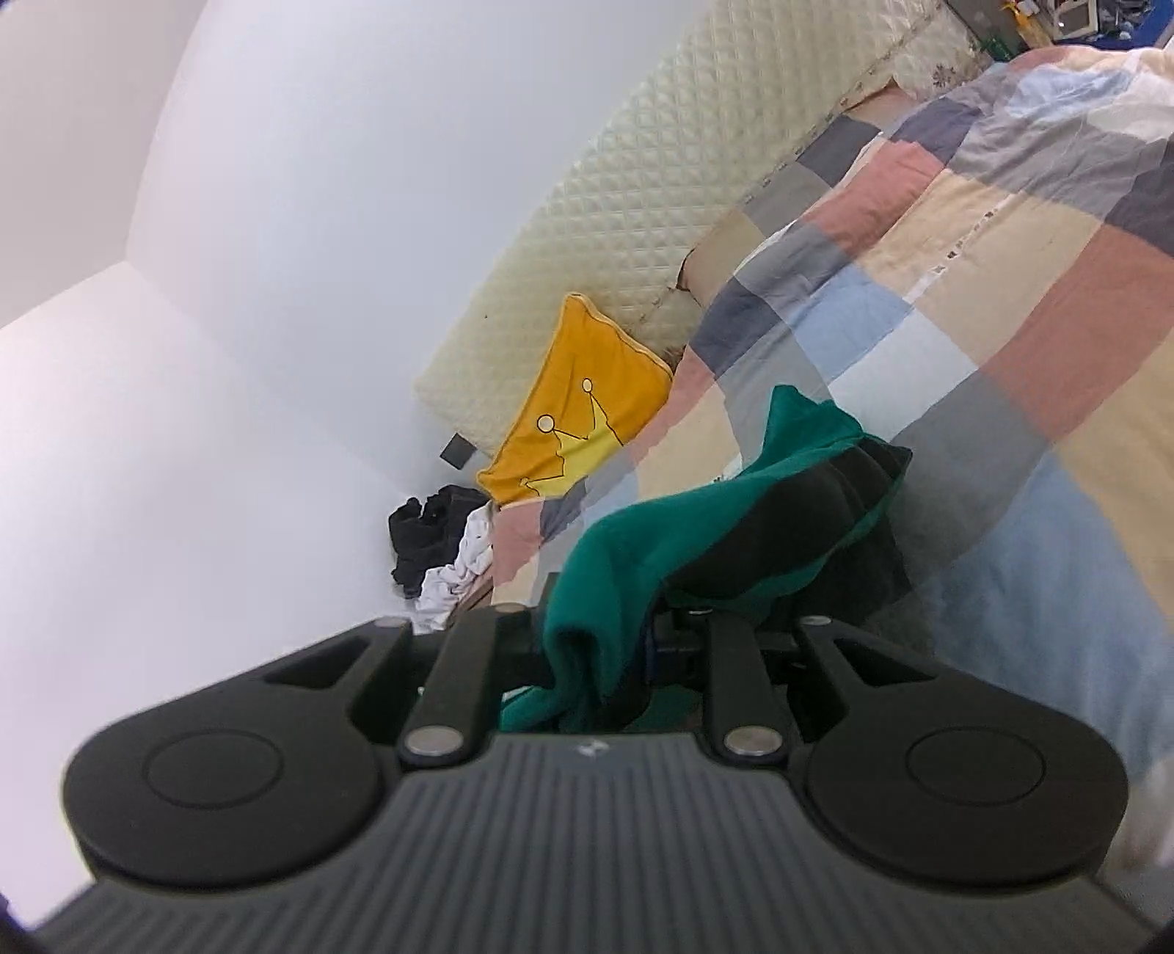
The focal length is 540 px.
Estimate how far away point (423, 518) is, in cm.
176.8
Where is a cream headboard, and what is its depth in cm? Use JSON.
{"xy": [661, 220], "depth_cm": 118.3}
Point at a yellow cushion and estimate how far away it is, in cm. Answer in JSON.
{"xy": [588, 396], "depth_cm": 127.8}
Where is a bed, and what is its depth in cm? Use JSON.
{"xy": [1028, 308], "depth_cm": 40.9}
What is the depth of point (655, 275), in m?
1.247
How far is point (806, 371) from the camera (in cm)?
73.6
